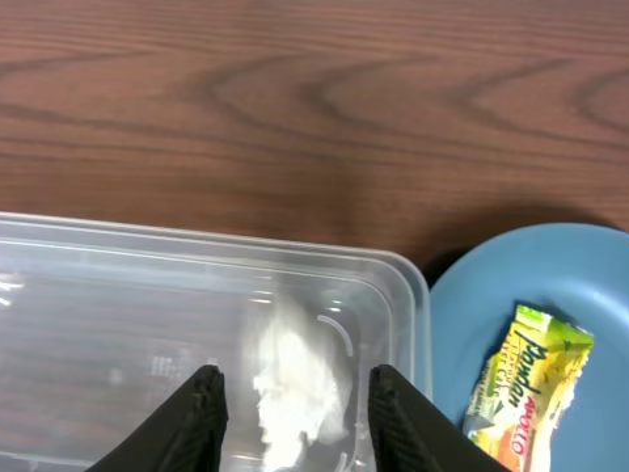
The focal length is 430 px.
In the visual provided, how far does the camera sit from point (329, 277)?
0.273 meters

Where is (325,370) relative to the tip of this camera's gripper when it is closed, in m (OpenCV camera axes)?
(0.012, 0.048, 0.164)

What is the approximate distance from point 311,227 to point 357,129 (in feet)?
0.276

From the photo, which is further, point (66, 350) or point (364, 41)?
point (364, 41)

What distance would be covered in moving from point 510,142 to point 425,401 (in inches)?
11.40

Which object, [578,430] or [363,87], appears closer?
[578,430]

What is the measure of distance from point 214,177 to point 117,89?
0.358 feet

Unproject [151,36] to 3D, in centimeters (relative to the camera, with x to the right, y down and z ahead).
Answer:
(-13.2, -16.2, 33.6)

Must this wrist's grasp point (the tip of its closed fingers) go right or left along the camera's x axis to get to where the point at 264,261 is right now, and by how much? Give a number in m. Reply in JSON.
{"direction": "left", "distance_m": 0.027}

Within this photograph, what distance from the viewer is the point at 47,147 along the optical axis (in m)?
0.303

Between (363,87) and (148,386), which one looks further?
(363,87)

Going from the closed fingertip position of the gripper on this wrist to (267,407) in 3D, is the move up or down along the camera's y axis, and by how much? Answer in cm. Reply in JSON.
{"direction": "down", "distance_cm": 6.5}

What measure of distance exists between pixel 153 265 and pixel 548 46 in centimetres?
34.6

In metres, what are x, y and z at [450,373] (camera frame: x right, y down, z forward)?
(0.080, 0.081, 0.256)

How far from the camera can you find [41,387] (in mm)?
250

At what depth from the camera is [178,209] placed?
29.3 cm

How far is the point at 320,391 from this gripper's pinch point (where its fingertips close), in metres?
0.170

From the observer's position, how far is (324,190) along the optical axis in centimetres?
30.2

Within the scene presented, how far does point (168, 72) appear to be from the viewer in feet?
1.070

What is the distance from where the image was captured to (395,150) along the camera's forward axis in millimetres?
314

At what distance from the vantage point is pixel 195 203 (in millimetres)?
295

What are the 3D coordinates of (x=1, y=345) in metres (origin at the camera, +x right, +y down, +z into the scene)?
(-0.198, 0.069, 0.257)

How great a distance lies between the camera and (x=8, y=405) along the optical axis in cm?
24.6

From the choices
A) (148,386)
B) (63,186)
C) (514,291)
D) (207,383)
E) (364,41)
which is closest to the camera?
(207,383)

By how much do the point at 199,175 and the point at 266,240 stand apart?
2.82 inches

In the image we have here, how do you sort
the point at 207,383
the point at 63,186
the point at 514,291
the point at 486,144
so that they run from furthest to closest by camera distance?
the point at 486,144, the point at 63,186, the point at 514,291, the point at 207,383
